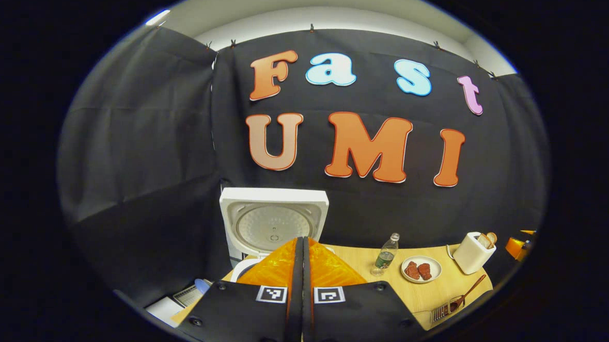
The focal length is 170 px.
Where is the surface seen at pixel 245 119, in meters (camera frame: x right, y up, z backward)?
(-0.334, 0.331, -0.855)

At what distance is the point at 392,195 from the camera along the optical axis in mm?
632

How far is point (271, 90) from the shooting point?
2.489 ft

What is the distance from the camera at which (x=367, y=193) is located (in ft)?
2.202

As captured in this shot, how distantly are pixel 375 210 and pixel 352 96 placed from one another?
57.8 cm

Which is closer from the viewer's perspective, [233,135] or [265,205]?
[265,205]

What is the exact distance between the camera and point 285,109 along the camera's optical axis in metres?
0.747

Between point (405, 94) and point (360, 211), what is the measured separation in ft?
2.059

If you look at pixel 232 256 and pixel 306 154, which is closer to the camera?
pixel 306 154

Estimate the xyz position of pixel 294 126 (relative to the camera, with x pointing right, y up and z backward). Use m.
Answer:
(-0.048, 0.237, -0.740)

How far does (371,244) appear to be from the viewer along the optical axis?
2.299 ft

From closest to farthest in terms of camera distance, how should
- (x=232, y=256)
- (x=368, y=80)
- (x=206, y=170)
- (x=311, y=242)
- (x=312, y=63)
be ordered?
(x=311, y=242)
(x=368, y=80)
(x=312, y=63)
(x=206, y=170)
(x=232, y=256)

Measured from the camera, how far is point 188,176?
686 millimetres

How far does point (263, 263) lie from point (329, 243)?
2.569 feet

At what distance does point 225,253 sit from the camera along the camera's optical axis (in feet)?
3.442

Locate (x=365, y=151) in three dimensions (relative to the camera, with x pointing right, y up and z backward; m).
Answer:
(0.249, 0.091, -0.638)

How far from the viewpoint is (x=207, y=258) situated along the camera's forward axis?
2.764 ft

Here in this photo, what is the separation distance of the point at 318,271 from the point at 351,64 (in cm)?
84.6

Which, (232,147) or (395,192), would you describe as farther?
(232,147)

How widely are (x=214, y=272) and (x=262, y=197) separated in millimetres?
1151

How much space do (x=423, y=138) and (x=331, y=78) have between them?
510mm

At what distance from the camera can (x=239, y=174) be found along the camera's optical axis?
0.956 m

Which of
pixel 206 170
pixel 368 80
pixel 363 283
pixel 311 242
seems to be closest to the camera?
pixel 363 283
